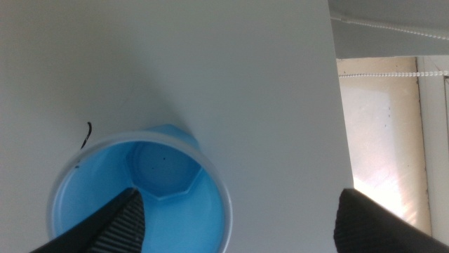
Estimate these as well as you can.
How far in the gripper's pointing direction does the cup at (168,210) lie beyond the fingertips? 6.1 centimeters forward.
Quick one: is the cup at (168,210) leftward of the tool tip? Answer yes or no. Yes.
